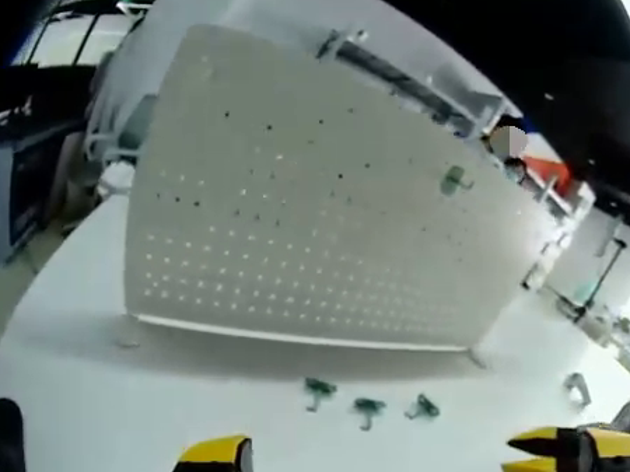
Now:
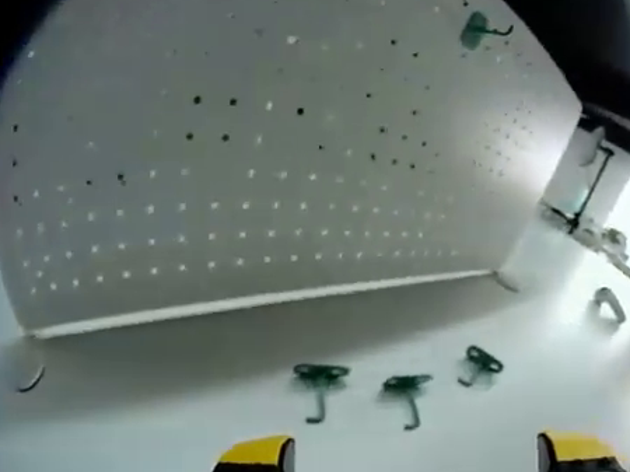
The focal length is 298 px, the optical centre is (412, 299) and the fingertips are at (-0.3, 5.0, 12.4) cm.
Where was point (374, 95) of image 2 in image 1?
[384, 213]
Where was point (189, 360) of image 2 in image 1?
[239, 359]
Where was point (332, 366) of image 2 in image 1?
[327, 383]
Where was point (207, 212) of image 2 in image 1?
[262, 264]
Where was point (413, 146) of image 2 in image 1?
[402, 253]
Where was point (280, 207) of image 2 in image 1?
[304, 270]
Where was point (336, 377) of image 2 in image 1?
[328, 392]
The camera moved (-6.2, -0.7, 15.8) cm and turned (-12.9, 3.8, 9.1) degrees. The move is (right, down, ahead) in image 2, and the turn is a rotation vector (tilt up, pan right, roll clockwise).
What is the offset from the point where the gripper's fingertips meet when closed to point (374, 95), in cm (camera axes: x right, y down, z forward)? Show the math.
Match in image 1: (384, 213)
Lens distortion: too large to triangulate
Depth by eye ≈ 19.7 cm
Right of the camera ≈ -3.1 cm
Down from the camera ≈ -16.3 cm
From the fingertips = (right, down, depth) − fingertips = (-3.1, -16.3, 19.7) − (-0.3, 5.0, 12.4) = (-2.8, -21.3, 7.3) cm
Is that point where the fingertips would close? no
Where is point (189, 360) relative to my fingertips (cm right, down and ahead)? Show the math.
Match in image 1: (239, 359)
Lens distortion: too large to triangulate
Depth by eye ≈ 17.6 cm
Right of the camera ≈ -16.9 cm
Down from the camera ≈ 4.7 cm
From the fingertips = (right, down, depth) − fingertips = (-16.9, 4.7, 17.6) − (-0.3, 5.0, 12.4) = (-16.6, -0.3, 5.2) cm
Is that point where the fingertips would close? no
